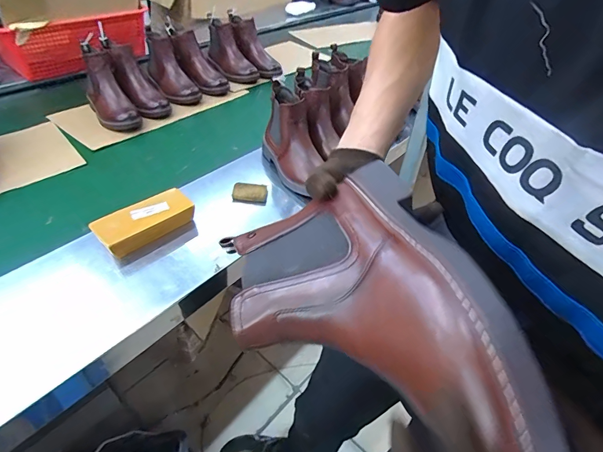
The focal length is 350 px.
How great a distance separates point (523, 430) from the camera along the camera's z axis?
0.16 metres

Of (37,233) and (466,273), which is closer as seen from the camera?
(466,273)

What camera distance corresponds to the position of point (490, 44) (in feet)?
0.70

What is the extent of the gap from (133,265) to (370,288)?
1.544 ft

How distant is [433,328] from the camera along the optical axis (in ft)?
0.68

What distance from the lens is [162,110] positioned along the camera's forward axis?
961mm

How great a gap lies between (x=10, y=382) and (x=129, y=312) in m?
0.15

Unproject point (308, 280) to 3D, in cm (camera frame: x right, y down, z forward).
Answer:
(0.5, 4.2, 26.9)

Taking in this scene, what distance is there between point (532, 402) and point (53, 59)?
1.31 m

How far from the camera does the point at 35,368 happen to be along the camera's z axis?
445 millimetres

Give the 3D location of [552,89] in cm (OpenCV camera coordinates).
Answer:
(12.9, -7.0, 18.1)

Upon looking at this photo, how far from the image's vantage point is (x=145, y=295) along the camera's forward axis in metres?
0.54

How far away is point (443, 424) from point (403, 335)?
50mm

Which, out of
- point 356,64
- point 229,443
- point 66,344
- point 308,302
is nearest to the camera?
point 308,302

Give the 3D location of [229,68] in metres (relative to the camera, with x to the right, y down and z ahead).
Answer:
(-0.239, -0.522, 1.166)

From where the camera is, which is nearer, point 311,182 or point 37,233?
point 311,182

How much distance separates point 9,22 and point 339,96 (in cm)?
84.2

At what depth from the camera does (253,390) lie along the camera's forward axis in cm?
116.1

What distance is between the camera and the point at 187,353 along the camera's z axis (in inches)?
46.79

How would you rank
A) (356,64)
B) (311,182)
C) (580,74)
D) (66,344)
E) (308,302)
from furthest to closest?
(356,64), (66,344), (311,182), (308,302), (580,74)

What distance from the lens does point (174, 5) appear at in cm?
147.2

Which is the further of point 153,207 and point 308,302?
point 153,207

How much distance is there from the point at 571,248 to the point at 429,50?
0.919ft
